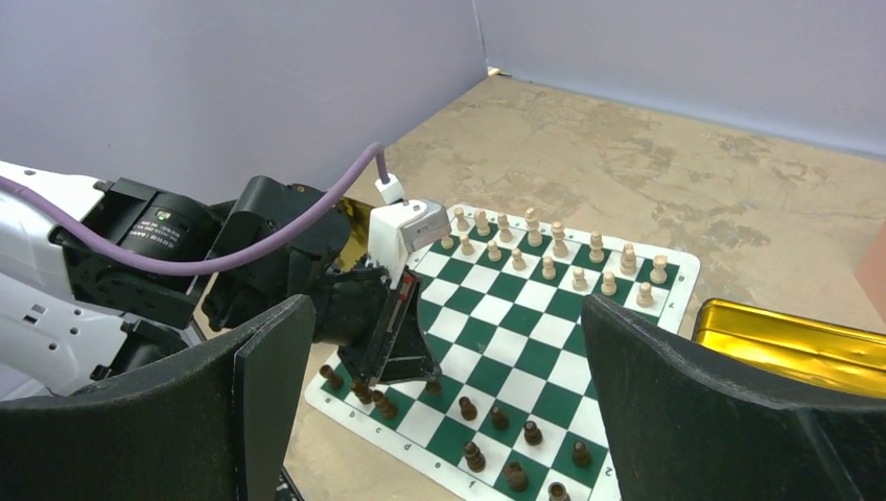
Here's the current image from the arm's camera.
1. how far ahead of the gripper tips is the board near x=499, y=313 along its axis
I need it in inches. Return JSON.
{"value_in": 7.4}
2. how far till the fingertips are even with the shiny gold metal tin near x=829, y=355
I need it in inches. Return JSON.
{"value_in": 3.6}
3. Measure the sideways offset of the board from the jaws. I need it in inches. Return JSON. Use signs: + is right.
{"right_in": 2.2}
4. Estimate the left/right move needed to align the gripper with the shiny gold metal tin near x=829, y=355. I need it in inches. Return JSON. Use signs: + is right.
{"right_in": 12.6}
